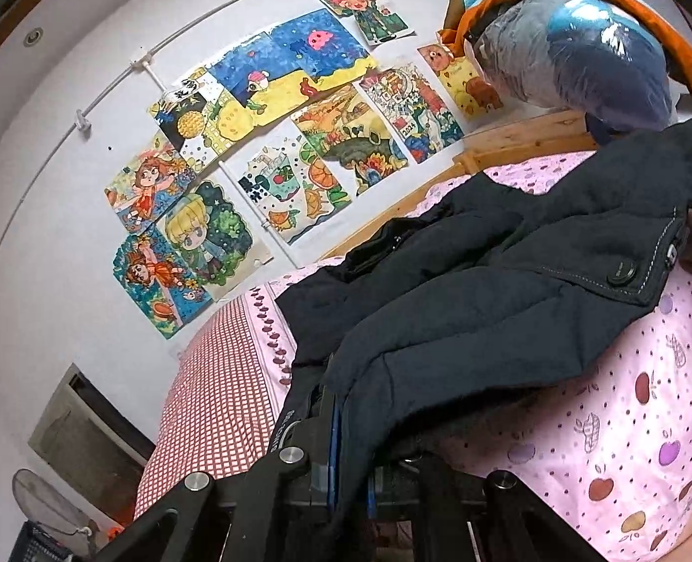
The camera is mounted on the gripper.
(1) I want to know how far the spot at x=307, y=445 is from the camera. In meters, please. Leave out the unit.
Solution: 0.075
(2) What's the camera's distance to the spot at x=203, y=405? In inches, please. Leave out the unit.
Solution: 15.2
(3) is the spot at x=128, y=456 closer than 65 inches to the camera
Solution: Yes
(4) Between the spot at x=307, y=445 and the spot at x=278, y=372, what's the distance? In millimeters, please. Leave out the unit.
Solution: 384
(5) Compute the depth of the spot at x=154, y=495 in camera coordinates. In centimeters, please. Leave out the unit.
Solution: 24.6
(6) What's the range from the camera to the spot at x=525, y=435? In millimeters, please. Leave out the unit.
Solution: 155
